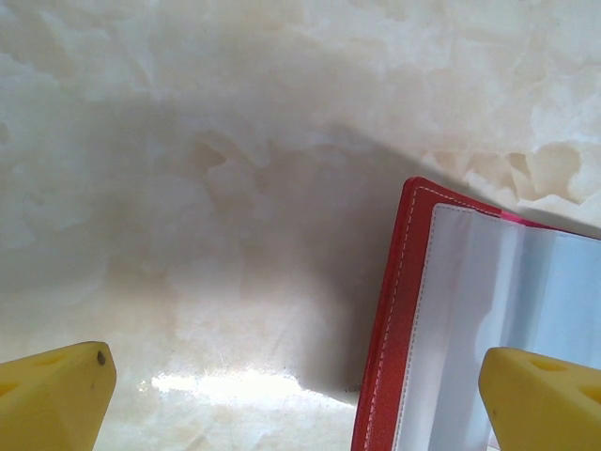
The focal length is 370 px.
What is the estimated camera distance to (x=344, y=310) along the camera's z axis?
0.149 metres

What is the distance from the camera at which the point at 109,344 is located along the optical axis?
13.0cm

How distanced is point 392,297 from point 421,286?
1.2cm

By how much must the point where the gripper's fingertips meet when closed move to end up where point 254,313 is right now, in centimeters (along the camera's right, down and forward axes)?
(-1.6, -0.2, 4.7)

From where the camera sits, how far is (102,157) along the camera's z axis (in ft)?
0.409

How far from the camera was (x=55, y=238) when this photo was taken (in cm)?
12.3

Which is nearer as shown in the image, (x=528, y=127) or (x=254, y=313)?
(x=254, y=313)

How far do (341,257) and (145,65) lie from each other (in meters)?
0.099

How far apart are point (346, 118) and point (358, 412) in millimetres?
105

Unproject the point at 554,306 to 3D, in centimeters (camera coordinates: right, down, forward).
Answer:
(11.2, 3.4, 15.8)

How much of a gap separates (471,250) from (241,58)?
109mm

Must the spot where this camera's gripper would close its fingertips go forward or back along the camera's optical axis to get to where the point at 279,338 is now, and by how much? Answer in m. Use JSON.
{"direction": "forward", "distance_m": 0.050}

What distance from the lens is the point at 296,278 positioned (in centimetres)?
14.3

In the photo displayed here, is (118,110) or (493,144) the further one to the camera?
(493,144)

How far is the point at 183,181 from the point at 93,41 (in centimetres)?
5.4

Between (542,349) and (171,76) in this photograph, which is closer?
(171,76)

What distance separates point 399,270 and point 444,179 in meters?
0.057

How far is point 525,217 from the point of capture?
16.5 cm

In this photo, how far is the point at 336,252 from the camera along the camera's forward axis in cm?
14.6

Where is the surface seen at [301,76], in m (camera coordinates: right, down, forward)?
(0.003, -0.057, 0.137)

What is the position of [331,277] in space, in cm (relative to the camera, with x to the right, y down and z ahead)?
(1.5, 1.9, 14.7)

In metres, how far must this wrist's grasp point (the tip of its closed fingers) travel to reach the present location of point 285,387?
0.060

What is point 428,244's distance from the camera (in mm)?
123

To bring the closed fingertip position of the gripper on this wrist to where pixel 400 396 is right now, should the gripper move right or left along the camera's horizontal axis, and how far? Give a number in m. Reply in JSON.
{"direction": "right", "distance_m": 0.035}

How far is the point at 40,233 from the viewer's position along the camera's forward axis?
12.2 cm
